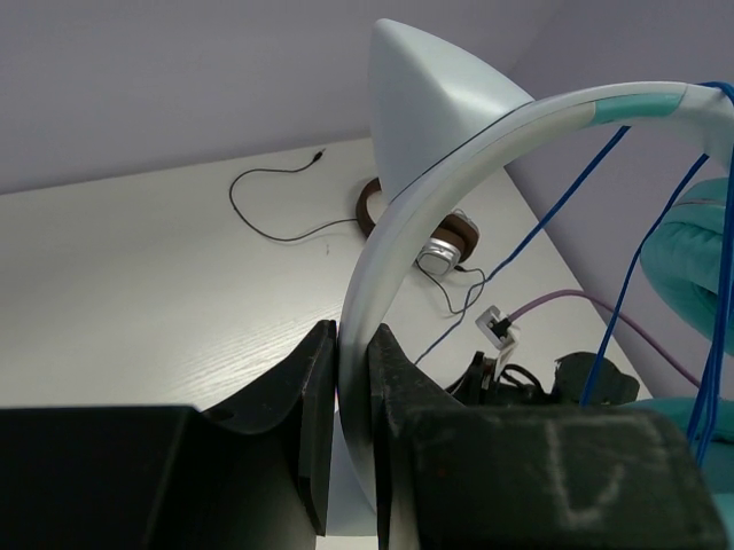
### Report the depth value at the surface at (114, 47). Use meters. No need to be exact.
Its depth is about 0.45 m.

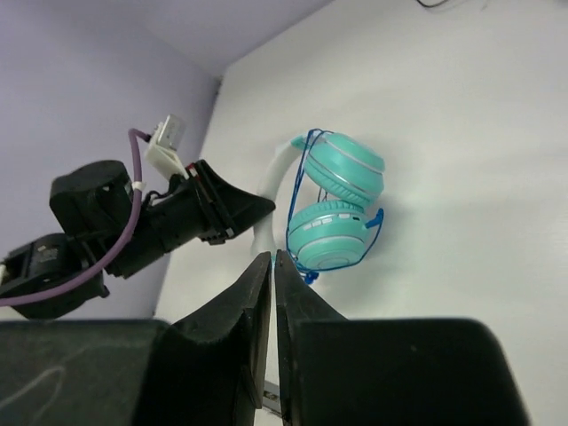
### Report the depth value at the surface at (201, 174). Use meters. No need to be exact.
Its depth is about 0.40 m.

